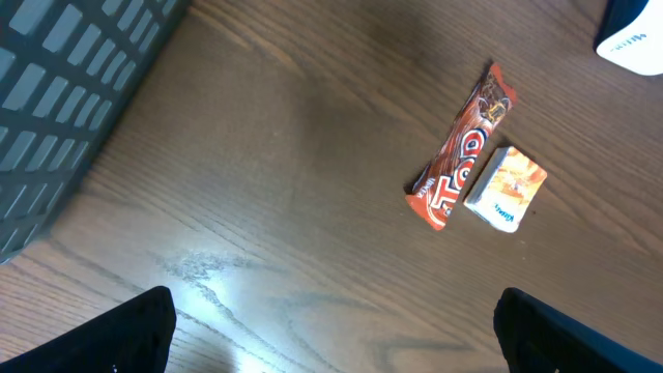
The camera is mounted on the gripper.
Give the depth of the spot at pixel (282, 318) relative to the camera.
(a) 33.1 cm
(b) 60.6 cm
(a) 33.1 cm

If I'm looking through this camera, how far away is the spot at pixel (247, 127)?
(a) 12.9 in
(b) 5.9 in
(a) 12.9 in

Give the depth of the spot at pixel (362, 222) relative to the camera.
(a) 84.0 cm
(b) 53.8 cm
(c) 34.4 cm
(c) 34.4 cm

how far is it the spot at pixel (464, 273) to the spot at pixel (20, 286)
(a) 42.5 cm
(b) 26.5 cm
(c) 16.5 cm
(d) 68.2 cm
(a) 42.5 cm

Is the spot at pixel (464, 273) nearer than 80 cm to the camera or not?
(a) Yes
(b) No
(a) Yes

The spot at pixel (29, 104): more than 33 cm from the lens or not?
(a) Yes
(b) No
(b) No

